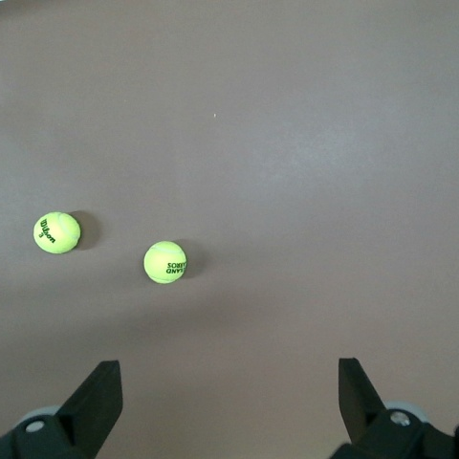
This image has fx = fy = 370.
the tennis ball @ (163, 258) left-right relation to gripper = left
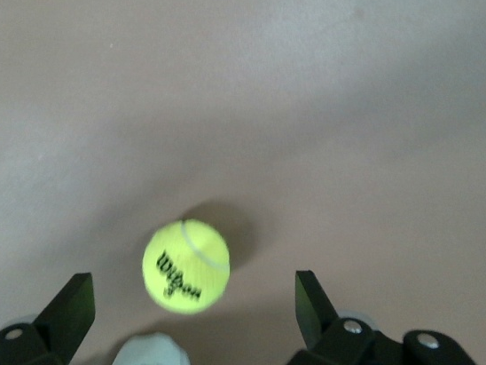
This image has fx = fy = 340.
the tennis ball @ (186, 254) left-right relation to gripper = left
